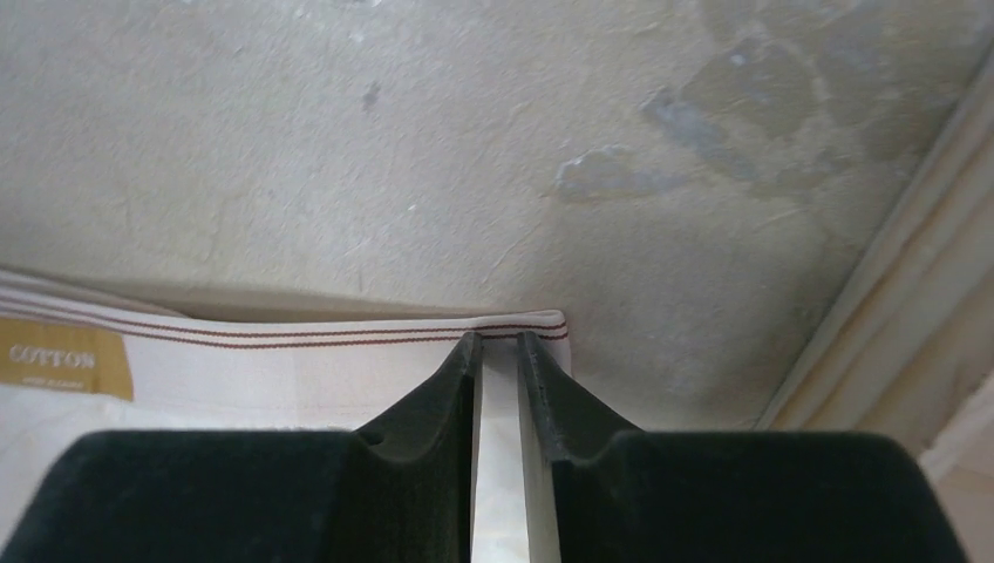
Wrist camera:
(1) If the camera swivels sideways, in which direction, right or left, is the cream cloth at [222, 374] lost before it is ever centred?
Solution: right
(2) Gust hitting the cream cloth at [222, 374] on its centre-facing side: would it move right or left in the photo?
Solution: left
